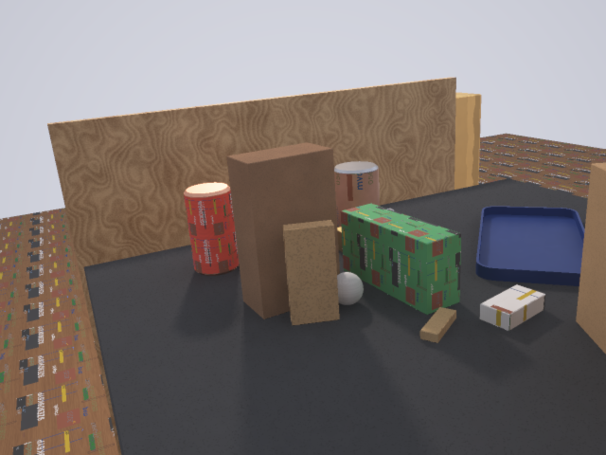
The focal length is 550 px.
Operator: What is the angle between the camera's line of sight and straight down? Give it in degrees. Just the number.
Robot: 71
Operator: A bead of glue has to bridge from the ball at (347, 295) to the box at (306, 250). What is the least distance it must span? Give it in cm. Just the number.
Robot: 0.7
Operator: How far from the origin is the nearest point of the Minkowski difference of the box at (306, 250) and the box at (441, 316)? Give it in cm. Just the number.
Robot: 9.8
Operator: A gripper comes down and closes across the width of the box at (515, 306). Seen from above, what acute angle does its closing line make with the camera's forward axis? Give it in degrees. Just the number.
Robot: 38
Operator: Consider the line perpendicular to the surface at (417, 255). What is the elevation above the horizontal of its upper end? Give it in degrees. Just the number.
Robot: 0
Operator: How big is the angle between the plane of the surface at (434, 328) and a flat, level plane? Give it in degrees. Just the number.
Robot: 2
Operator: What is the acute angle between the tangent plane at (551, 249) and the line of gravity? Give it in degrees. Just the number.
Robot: 90
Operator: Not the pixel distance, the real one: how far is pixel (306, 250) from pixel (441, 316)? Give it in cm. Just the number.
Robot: 16.6
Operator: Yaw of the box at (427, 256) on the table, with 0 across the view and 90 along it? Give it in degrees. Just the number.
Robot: 59
